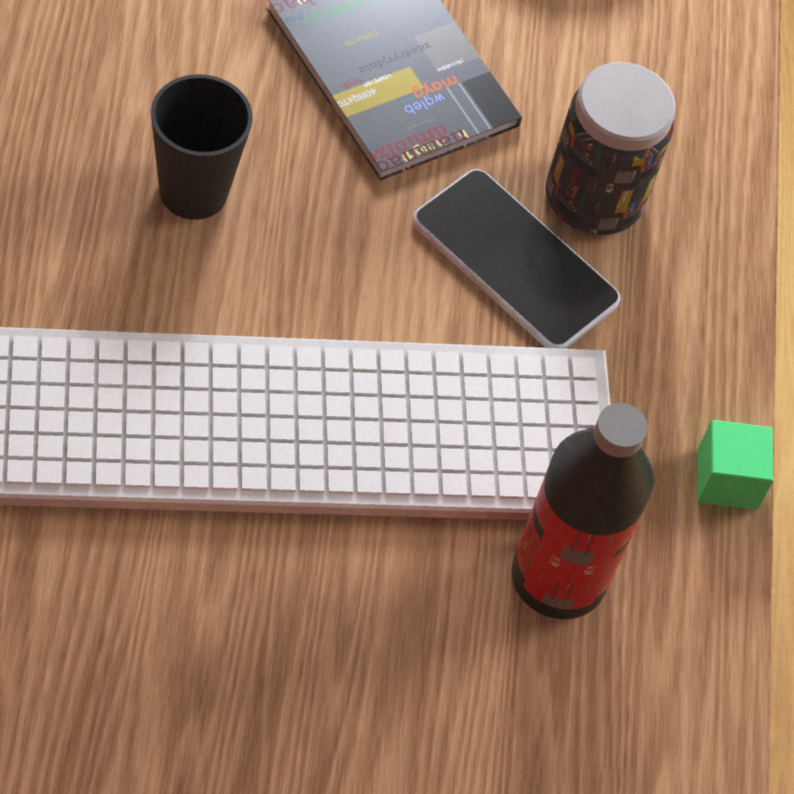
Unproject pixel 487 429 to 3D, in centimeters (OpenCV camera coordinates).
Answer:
(6.1, 2.2, 166.2)

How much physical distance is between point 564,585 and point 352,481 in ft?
0.525

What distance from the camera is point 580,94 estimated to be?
1.695m

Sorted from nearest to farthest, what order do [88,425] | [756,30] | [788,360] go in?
[88,425] < [756,30] < [788,360]

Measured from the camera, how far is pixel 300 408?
1650 mm

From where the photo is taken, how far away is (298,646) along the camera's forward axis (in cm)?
157.9

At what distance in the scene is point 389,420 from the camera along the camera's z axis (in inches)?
65.29

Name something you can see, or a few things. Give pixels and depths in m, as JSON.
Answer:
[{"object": "jar", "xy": [610, 148], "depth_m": 1.693}, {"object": "bottle", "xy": [584, 515], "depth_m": 1.498}]

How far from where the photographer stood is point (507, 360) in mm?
1692

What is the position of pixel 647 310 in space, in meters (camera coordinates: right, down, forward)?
(0.177, -0.061, 1.750)

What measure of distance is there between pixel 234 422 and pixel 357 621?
15.8 cm

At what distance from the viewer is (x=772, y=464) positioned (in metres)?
1.648

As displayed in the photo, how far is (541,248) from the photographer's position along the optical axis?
175.5 cm

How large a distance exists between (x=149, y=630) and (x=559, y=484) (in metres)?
0.282

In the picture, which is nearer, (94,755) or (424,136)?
(94,755)

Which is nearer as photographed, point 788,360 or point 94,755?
point 94,755

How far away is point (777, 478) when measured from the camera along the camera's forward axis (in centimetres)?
258.1

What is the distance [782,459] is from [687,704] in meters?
1.031
